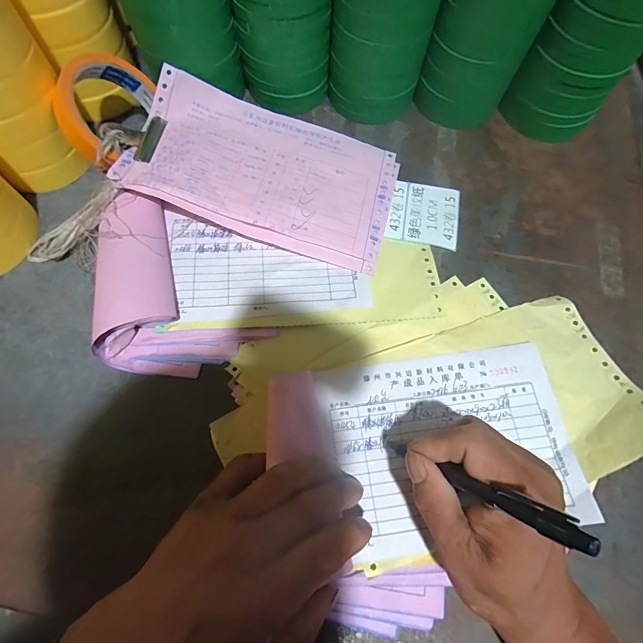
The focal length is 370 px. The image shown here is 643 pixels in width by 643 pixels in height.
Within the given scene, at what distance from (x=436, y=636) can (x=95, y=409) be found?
280mm

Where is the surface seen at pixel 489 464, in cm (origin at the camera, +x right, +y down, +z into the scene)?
(8.7, 7.3, 18.9)

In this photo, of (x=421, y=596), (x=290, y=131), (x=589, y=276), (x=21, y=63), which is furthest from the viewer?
(x=290, y=131)

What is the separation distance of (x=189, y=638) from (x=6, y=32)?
40.0 cm

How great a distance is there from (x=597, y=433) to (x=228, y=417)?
272 millimetres

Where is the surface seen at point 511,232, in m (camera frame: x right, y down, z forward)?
(0.182, -0.085, 0.352)

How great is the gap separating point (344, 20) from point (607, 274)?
1.082ft

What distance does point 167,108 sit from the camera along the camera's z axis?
0.354 m

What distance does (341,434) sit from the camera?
0.883ft

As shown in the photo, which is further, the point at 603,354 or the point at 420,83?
the point at 420,83

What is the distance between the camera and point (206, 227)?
0.336m

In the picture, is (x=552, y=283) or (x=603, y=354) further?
(x=552, y=283)

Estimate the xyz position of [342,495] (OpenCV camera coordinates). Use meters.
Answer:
(0.013, 0.108, 0.228)

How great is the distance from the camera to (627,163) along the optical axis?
37.8 centimetres

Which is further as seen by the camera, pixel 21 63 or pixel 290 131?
pixel 290 131

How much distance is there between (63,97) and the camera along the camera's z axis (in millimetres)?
303

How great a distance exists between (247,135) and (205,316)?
19.1 centimetres

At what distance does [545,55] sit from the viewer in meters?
0.342

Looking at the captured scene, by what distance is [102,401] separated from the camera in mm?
277

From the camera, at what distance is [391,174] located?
0.372 metres

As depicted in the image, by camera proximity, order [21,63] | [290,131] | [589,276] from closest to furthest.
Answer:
[21,63]
[589,276]
[290,131]

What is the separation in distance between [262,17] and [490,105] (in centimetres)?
23.8

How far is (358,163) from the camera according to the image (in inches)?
14.53
